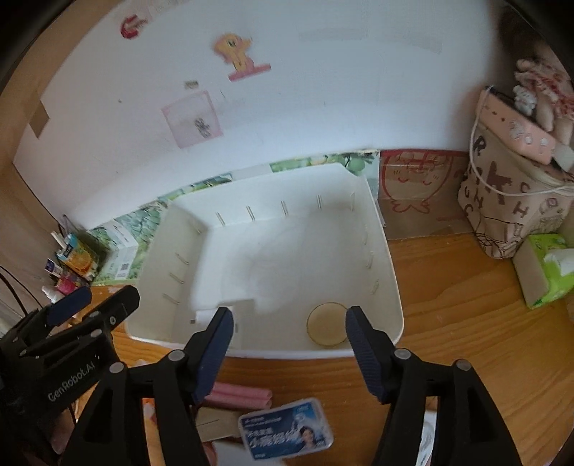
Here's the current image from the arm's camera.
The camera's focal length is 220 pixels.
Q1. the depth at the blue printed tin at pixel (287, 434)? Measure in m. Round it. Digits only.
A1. 0.16

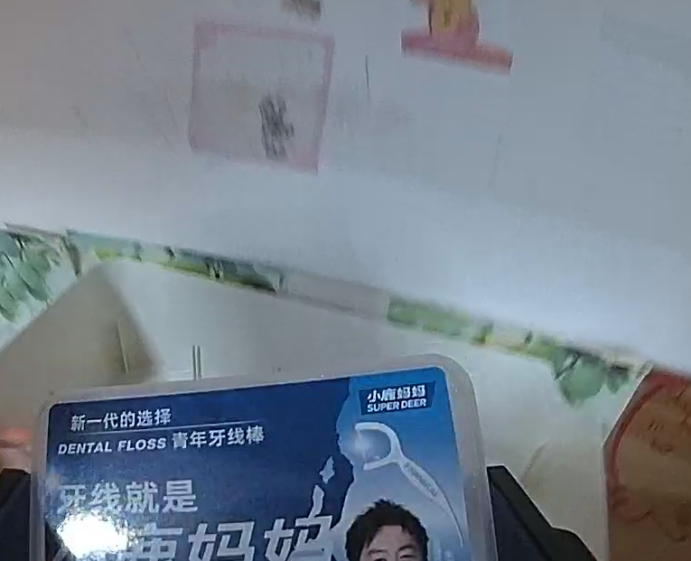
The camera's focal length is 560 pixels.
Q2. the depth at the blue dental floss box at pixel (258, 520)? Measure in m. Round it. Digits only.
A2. 0.09

